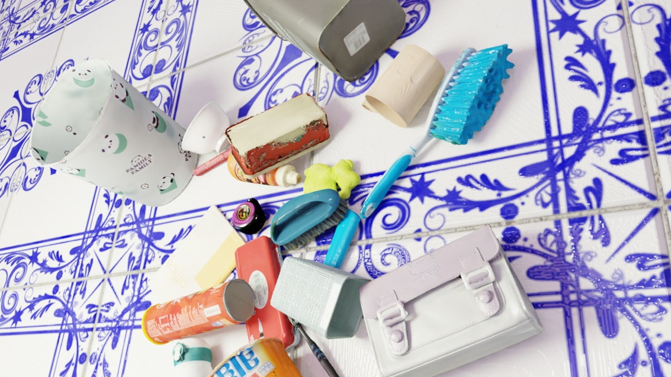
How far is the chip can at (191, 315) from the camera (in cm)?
89.2
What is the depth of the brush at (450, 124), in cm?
81.7
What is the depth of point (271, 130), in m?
0.897
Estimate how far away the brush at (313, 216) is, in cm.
87.2
